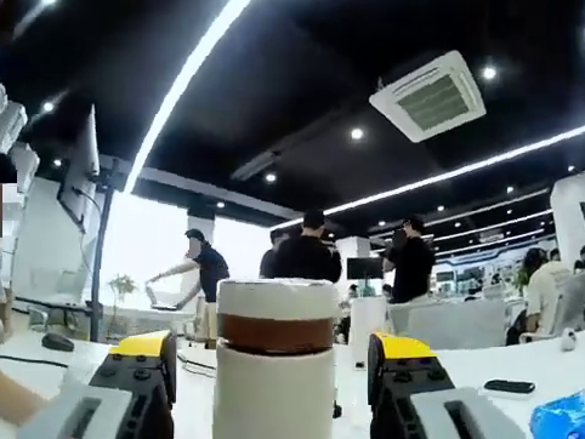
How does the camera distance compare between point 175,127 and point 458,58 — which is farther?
point 175,127

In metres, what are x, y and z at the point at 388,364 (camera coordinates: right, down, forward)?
(0.037, 0.053, 0.079)

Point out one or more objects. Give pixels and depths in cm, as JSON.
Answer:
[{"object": "cup lid", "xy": [277, 307], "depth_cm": 9.9}]

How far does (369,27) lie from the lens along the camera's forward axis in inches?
62.14

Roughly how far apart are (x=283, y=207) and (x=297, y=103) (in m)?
2.712

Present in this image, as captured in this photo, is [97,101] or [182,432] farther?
[97,101]

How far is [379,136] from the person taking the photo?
2968mm

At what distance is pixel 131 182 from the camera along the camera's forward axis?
3365 mm

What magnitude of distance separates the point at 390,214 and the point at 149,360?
18.158 ft

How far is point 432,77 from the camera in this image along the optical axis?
163.4 cm

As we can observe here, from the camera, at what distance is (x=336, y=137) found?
304.7 centimetres

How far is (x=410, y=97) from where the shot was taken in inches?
75.77

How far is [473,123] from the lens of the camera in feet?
7.967

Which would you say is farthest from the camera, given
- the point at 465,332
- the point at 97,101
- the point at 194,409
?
the point at 97,101

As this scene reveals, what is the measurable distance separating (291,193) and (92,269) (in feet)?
13.059

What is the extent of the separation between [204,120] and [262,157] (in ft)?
3.224

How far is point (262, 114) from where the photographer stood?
2676mm

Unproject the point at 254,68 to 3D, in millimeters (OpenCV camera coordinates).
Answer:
(-325, -1401, 2059)
